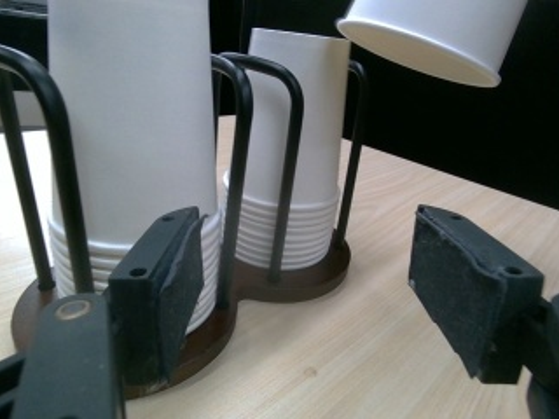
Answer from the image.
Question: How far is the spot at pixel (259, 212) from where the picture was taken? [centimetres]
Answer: About 21.7 cm.

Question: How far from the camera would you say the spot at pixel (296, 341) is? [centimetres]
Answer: About 19.9 cm.

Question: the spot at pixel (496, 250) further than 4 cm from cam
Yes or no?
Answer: Yes.

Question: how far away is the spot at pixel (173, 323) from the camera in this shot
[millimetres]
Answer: About 77 mm.

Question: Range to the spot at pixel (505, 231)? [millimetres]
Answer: About 353 mm.

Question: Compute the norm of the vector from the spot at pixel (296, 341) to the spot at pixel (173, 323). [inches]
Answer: About 5.3 in.

